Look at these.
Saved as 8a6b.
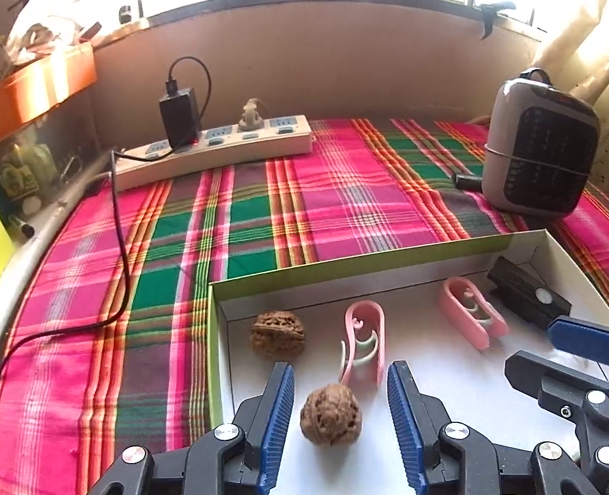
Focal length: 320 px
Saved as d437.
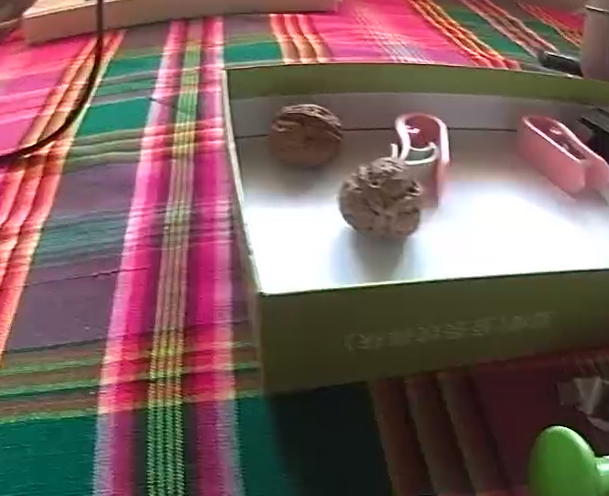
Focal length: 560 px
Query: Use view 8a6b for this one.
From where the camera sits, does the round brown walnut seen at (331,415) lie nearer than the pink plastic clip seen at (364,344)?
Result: yes
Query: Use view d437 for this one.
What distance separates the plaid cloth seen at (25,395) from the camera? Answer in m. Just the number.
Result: 0.148
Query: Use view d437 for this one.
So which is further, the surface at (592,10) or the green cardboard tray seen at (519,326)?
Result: surface at (592,10)
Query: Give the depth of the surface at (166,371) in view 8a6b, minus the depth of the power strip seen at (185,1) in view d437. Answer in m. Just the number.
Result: -0.244
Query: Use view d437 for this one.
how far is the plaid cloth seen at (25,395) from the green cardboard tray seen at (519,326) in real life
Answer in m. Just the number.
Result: 0.143
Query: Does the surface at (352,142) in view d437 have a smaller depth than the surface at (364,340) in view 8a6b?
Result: no
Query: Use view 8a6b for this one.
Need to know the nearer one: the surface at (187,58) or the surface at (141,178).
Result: surface at (141,178)
